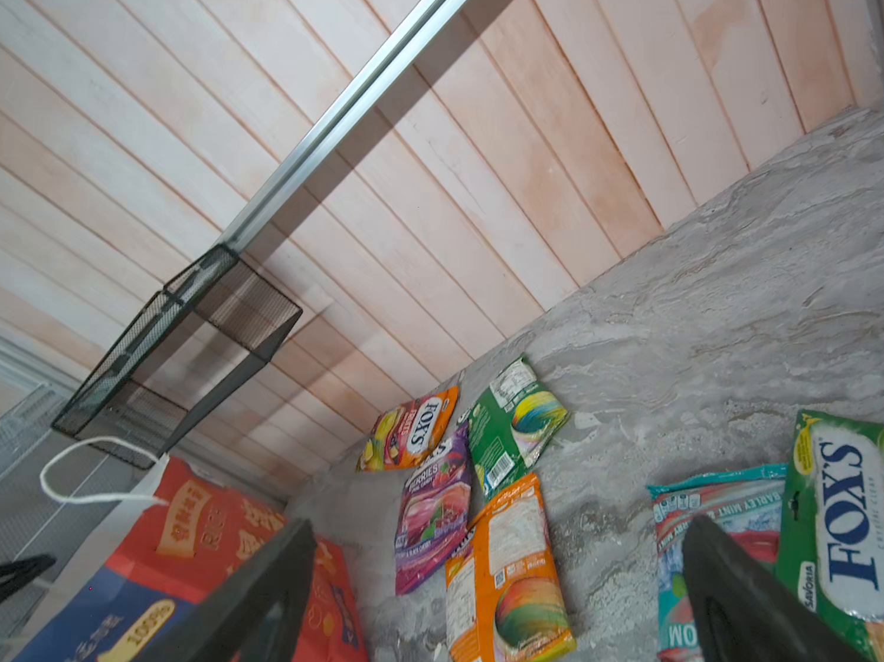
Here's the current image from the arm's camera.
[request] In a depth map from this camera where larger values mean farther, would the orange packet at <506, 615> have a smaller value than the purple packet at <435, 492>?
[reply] yes
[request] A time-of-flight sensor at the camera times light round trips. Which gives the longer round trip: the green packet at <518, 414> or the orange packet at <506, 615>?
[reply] the green packet
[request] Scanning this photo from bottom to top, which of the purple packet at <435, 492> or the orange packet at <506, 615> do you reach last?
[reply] the purple packet
